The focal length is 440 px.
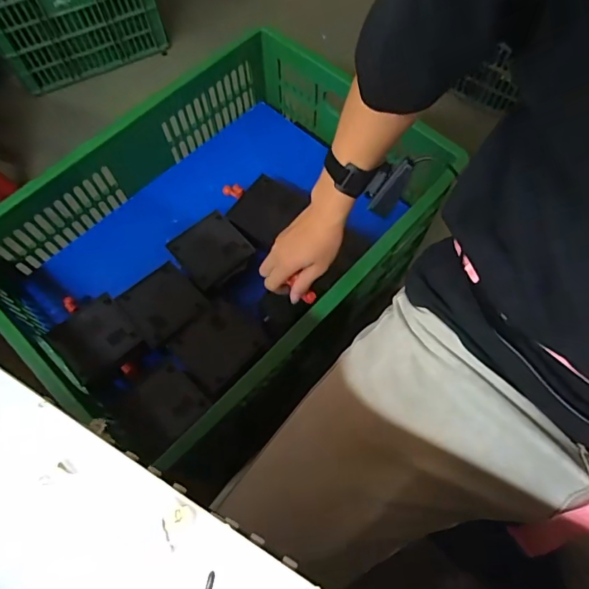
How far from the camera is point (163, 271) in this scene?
69.8cm

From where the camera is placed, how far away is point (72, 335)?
65.9cm

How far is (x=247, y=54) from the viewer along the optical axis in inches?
31.71

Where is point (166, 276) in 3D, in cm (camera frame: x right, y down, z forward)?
(-20.1, -2.9, 69.7)

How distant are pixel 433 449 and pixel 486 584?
0.358 metres

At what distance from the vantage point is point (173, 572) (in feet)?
0.665

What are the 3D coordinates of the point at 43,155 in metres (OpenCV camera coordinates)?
(-0.702, -0.388, 1.239)

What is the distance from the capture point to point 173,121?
802 millimetres

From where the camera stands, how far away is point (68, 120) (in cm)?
127.1

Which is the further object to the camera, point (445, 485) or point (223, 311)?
point (223, 311)

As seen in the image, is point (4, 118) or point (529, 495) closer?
point (529, 495)

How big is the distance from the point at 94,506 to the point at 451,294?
0.317 m

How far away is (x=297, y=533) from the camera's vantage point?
0.386 metres

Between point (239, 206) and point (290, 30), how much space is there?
1036mm

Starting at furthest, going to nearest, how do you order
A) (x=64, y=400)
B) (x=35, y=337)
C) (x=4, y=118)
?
(x=4, y=118) > (x=35, y=337) > (x=64, y=400)

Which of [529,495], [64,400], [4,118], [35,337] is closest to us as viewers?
[529,495]

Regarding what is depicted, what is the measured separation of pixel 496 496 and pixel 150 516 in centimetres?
30.9

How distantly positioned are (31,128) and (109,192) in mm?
653

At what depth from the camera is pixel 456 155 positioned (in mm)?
678

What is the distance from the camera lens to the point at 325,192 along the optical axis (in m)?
0.526

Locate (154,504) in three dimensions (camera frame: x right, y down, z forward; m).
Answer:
(-0.068, 0.102, 0.215)

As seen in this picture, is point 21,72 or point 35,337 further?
point 21,72

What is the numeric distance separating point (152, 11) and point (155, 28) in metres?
0.048
